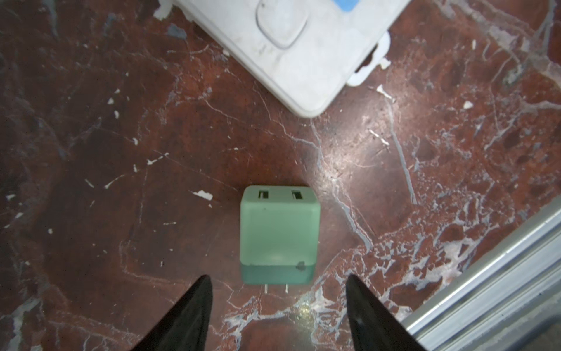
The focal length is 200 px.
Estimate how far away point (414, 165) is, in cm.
11.8
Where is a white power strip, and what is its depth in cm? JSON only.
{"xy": [303, 46], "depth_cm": 7.0}
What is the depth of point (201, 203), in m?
0.119
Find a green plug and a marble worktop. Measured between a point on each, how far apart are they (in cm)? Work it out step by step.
Green plug: at (279, 234), depth ≈ 9.8 cm
Marble worktop: at (121, 152), depth ≈ 10.8 cm
Difference in the image plane ≈ 9.5 cm
Depth difference = 10.8 - 9.8 = 1.0 cm
Total distance = √(difference in the image plane² + depth difference²) = √(9.5² + 1.0²) = 9.6 cm
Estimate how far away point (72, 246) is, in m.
0.124
